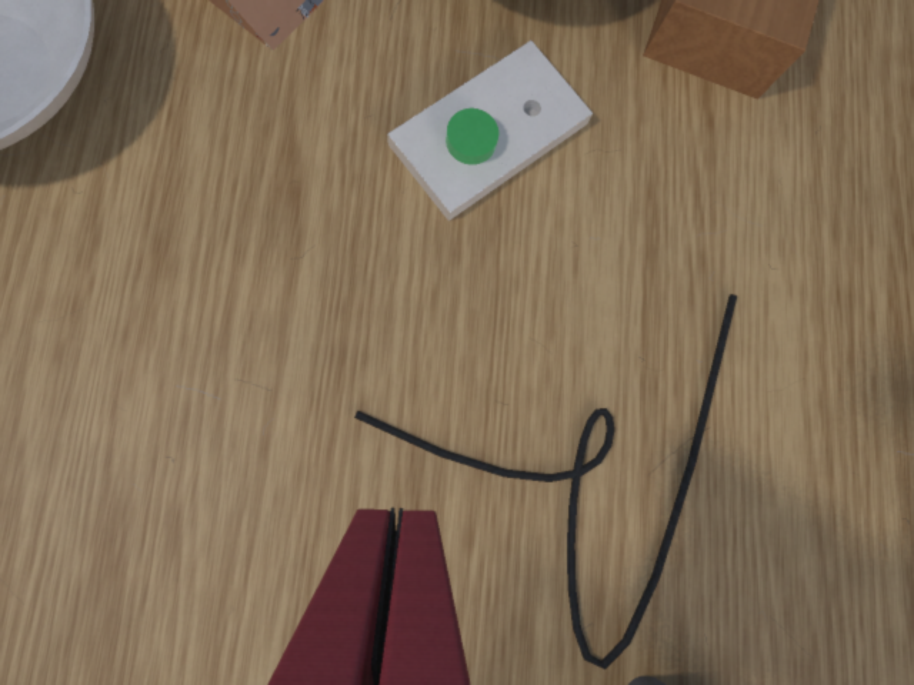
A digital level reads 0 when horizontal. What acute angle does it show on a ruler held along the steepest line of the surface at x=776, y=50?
90°
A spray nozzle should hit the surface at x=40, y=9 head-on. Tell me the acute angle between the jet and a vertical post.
34°
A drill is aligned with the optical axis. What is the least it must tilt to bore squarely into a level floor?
11°
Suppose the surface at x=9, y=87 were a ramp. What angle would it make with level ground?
0°
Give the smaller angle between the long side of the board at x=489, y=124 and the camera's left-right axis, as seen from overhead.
38°
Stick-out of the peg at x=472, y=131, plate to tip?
1.0 centimetres
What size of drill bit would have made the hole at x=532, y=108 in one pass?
1.0 centimetres
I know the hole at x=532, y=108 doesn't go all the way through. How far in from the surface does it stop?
0.8 centimetres
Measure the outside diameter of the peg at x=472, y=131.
2.8 centimetres
